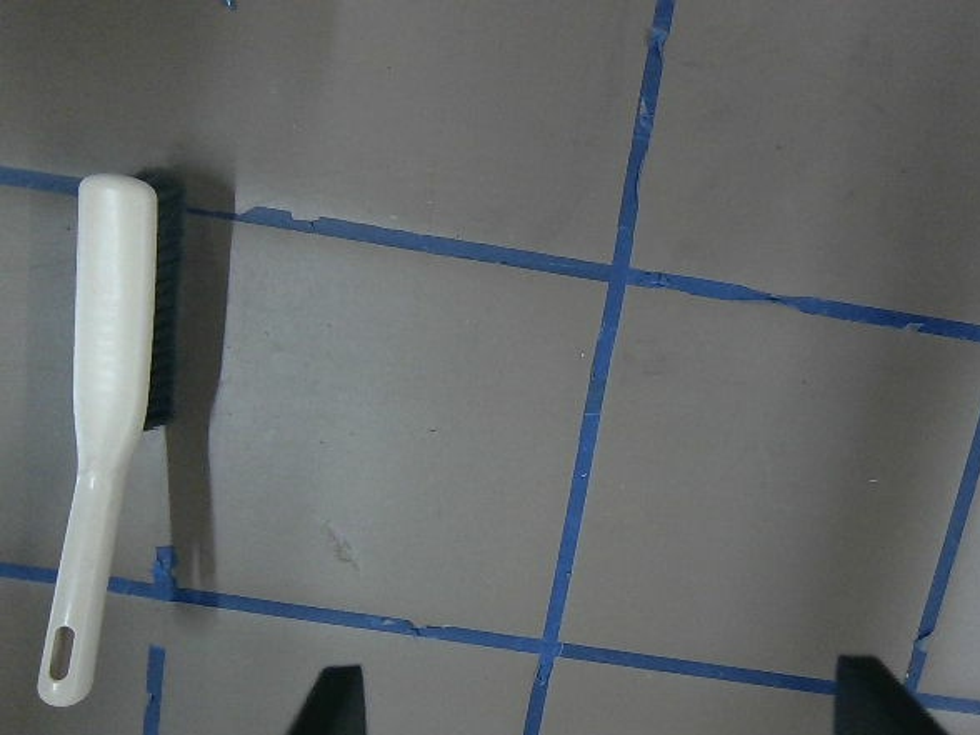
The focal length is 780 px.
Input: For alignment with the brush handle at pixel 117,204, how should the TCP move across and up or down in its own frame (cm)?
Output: left 22.5; up 13.1
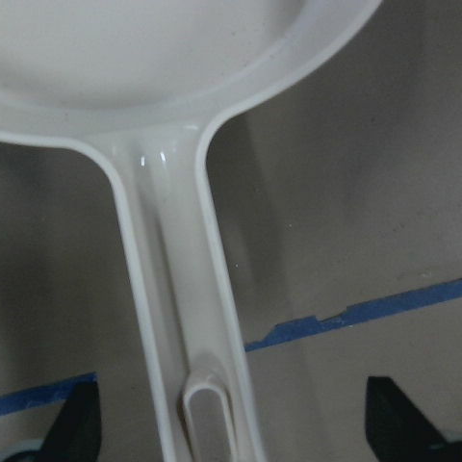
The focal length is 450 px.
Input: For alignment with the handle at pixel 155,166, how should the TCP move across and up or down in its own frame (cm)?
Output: left 2.5; up 8.0
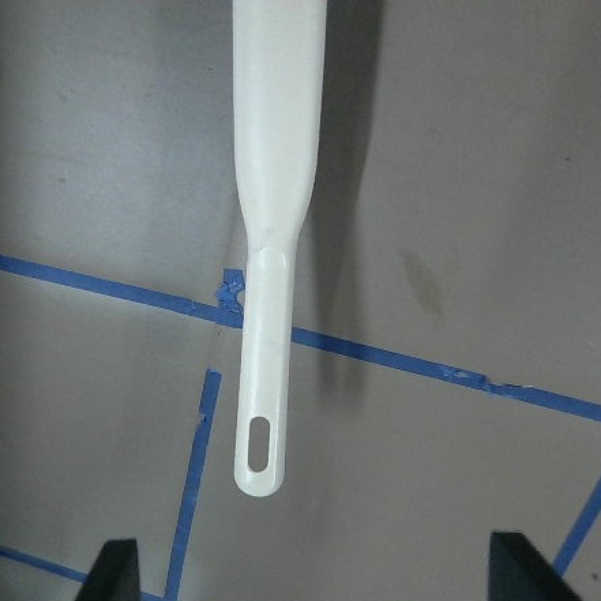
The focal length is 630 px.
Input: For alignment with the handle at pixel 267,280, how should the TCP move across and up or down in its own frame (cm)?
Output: left 1.0; up 6.6
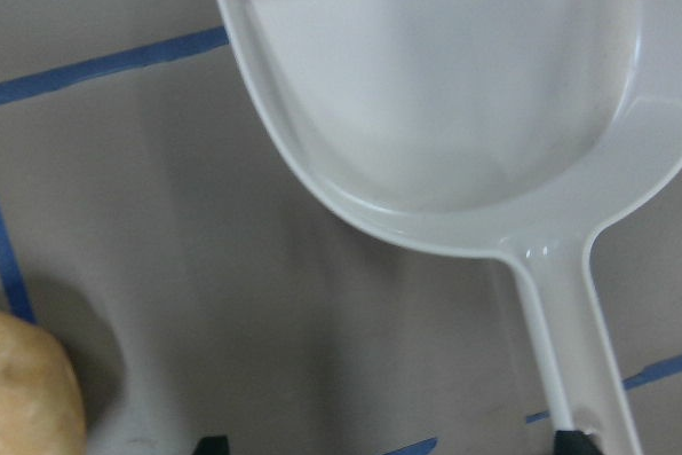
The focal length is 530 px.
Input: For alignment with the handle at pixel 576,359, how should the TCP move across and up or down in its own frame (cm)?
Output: right 8.5; up 0.7
